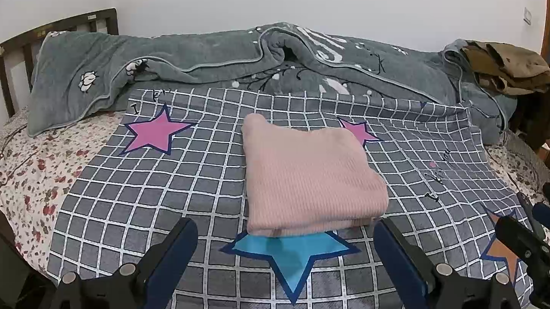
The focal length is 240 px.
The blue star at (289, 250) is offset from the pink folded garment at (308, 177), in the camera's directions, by 1.0 in left, 3.5 in down and 1.2 in back.
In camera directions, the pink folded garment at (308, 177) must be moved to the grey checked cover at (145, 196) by 9.7 in left, 1.4 in down and 0.3 in forward.
